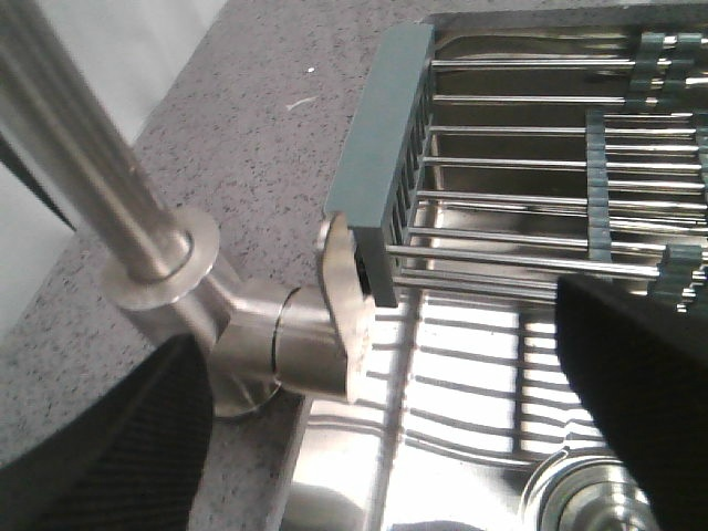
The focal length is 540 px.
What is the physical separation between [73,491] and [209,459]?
182 mm

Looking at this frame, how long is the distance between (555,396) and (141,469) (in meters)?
0.39

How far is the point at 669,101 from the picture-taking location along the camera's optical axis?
0.39m

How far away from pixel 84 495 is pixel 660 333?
84 millimetres

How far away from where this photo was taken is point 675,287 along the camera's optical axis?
27.5 cm

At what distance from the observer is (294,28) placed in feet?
1.61

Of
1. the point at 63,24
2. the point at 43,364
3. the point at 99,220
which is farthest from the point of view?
the point at 63,24

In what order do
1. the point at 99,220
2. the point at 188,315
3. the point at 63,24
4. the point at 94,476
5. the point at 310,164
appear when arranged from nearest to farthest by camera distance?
the point at 94,476 → the point at 99,220 → the point at 188,315 → the point at 63,24 → the point at 310,164

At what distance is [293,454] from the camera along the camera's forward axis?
236 millimetres

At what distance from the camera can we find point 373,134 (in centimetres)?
28.7

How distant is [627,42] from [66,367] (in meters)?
0.40

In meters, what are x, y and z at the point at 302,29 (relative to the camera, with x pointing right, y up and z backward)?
(-0.035, 0.192, -0.490)

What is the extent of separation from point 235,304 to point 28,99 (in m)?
0.10

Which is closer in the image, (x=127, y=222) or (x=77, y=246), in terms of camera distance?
(x=127, y=222)

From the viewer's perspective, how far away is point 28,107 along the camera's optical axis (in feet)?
0.47

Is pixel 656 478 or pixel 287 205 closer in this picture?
pixel 656 478

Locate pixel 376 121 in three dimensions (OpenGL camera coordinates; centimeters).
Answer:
(1.9, 6.6, -29.4)

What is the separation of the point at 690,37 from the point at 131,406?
39.5 centimetres

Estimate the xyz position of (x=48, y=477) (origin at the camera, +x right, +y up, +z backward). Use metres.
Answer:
(-0.037, -0.030, -0.070)

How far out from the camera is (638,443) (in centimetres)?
9.0

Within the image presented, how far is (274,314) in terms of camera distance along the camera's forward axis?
20.7cm

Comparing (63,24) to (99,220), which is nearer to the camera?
(99,220)

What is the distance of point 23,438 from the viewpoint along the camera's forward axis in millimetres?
249
